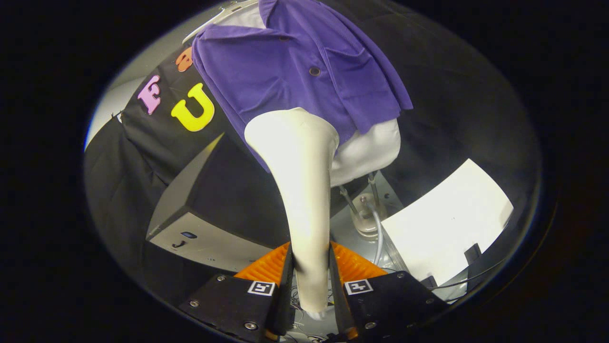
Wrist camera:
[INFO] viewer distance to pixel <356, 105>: 27.2 centimetres.
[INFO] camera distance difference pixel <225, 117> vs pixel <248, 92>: 49.3 centimetres.
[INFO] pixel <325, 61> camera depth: 20.9 centimetres.
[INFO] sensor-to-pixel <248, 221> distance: 37.0 centimetres.
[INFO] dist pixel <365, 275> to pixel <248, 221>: 35.7 centimetres.
